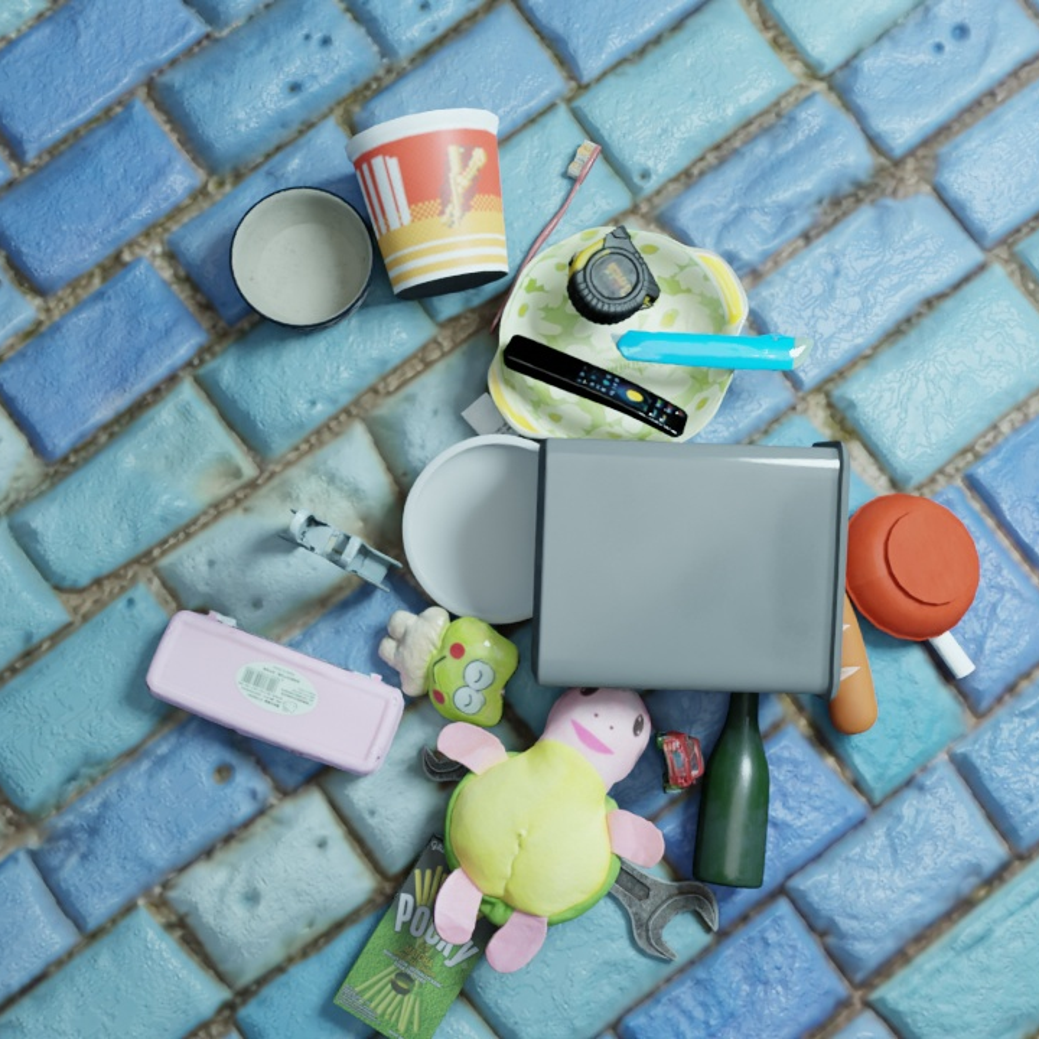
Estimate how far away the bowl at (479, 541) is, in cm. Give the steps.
Edges: (492, 434), (492, 624)
Actual span parallel to the image plane ~ 15.3 cm
Apparent span = 624 - 434 = 190 px
Focal length ~ 1320 px
Depth = focal length * actual span / apparent span = 1320 * 15.3 / 190 = 106.3 cm
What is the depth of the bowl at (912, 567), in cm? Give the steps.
Edges: (912, 495), (913, 641)
Actual span parallel to the image plane ~ 11.6 cm
Apparent span = sqrt((913 - 912)**2 + (641 - 495)**2) = 146 px
Depth = focal length * actual span / apparent span = 1320 * 11.6 / 146 = 104.9 cm
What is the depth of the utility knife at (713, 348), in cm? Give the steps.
Edges: (617, 348), (805, 353)
Actual span parallel to the image plane ~ 14.7 cm
Apparent span = sqrt((805 - 617)**2 + (353 - 348)**2) = 188 px
Depth = focal length * actual span / apparent span = 1320 * 14.7 / 188 = 103.2 cm
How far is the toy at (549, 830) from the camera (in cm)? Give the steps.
Edges: (635, 692), (446, 941)
Actual span parallel to the image plane ~ 23.8 cm
Apparent span = sqrt((635 - 446)**2 + (941 - 692)**2) = 313 px
Depth = focal length * actual span / apparent span = 1320 * 23.8 / 313 = 100.4 cm
